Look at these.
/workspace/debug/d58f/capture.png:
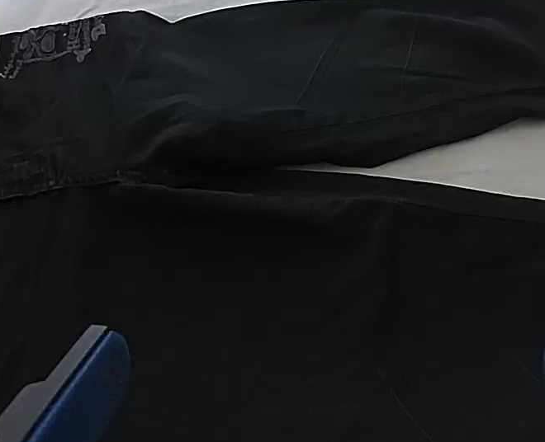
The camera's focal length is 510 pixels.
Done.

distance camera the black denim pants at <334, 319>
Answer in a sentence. From the viewpoint of this photo, the black denim pants at <334, 319> is 24.5 centimeters away.
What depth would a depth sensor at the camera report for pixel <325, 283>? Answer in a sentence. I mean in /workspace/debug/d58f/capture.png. Seen from the camera, pixel <325, 283> lies at a depth of 25.6 centimeters.
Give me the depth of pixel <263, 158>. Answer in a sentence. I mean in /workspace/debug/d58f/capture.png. From the lens, pixel <263, 158> is about 30.0 centimeters away.
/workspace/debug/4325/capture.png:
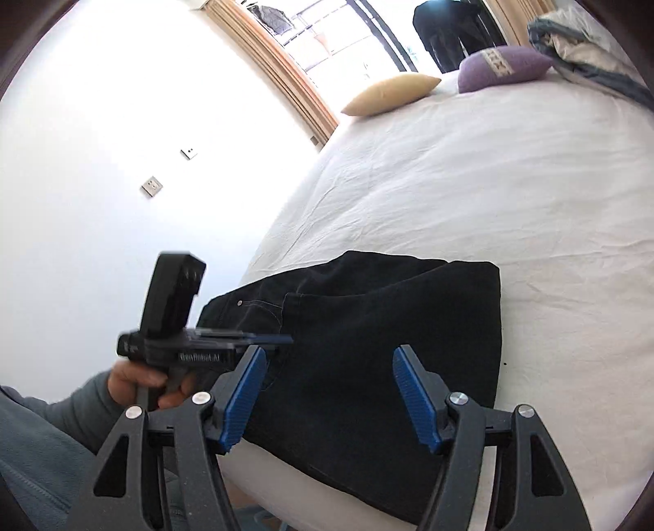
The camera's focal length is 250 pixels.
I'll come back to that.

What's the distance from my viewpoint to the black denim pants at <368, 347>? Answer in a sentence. The black denim pants at <368, 347> sits 21.0 centimeters from the camera.
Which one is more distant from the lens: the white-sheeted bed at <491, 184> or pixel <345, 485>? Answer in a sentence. Between pixel <345, 485> and the white-sheeted bed at <491, 184>, the one that lies farther from the camera is the white-sheeted bed at <491, 184>.
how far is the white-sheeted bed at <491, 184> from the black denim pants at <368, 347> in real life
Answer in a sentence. Going straight from the black denim pants at <368, 347> to the white-sheeted bed at <491, 184> covers 28.4 centimeters.
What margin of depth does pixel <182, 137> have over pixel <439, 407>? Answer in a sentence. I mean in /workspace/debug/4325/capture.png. The depth gap between pixel <439, 407> and the farther pixel <182, 137> is 96.2 centimeters.
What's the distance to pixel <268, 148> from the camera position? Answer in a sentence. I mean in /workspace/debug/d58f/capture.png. The depth of pixel <268, 148> is 30.2 centimeters.
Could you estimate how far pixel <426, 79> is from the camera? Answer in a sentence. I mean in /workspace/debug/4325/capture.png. The camera sees pixel <426, 79> at a depth of 63.8 centimeters.
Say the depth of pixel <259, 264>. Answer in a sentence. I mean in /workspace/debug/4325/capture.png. The distance between the lens and pixel <259, 264> is 51.7 centimeters.
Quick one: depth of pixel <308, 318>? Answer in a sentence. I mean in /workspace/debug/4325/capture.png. Measured from the camera, pixel <308, 318> is 26.9 centimeters away.
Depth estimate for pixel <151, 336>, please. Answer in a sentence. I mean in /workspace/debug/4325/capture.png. Looking through the camera, pixel <151, 336> is about 15.9 centimeters away.
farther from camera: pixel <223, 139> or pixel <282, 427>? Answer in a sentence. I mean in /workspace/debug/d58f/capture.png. When pixel <223, 139> and pixel <282, 427> are compared by camera distance, the farther is pixel <223, 139>.
